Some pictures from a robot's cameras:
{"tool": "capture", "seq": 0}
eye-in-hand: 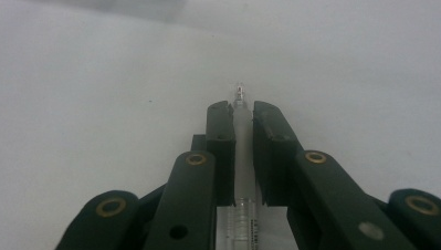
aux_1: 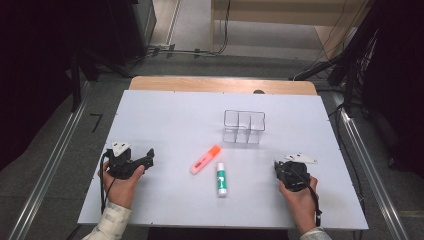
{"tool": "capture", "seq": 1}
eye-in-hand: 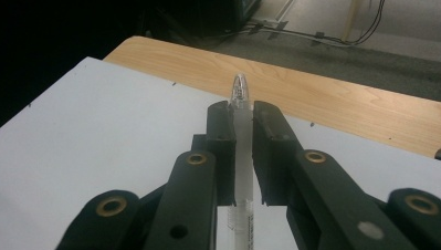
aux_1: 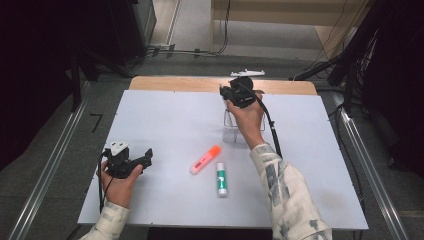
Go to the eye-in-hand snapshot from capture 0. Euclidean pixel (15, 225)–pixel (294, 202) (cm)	10.9
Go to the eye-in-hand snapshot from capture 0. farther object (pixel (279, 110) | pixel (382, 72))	pixel (382, 72)
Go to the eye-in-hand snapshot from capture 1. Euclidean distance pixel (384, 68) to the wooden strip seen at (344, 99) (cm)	113.8
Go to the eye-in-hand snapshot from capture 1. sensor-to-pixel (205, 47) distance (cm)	152.6
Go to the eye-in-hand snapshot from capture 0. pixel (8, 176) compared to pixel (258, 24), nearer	pixel (8, 176)
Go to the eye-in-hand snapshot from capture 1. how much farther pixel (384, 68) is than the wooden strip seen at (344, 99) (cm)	88.5
